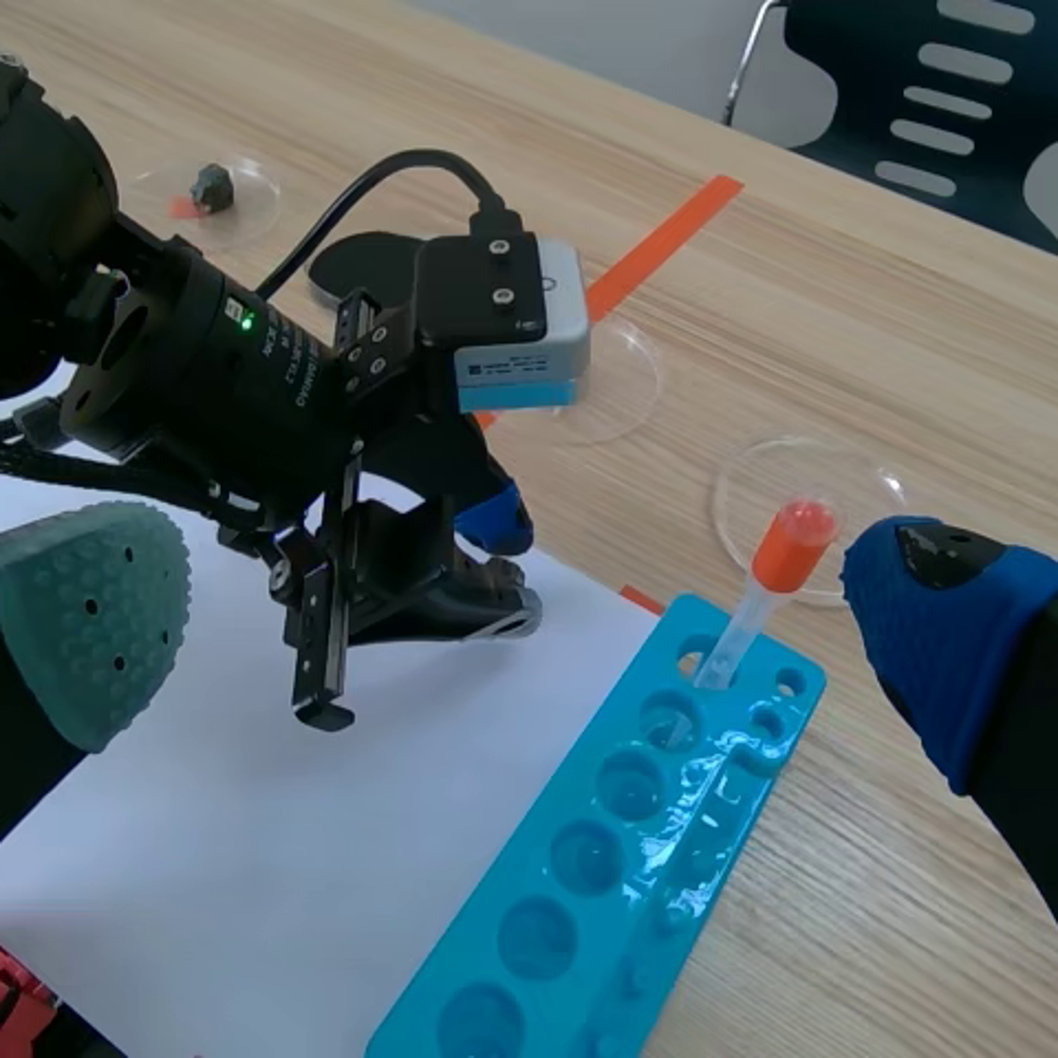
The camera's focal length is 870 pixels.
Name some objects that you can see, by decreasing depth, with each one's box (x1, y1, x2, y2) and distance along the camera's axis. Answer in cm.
- orange tape strip: [586, 176, 743, 324], 49.5 cm
- clear petri dish: [121, 154, 280, 253], 47.7 cm
- clear petri dish: [494, 315, 663, 445], 42.6 cm
- clear petri dish: [712, 436, 908, 606], 39.7 cm
- blue test tube rack: [366, 595, 824, 1058], 20.1 cm
- orange capped tube: [694, 498, 840, 690], 17.6 cm

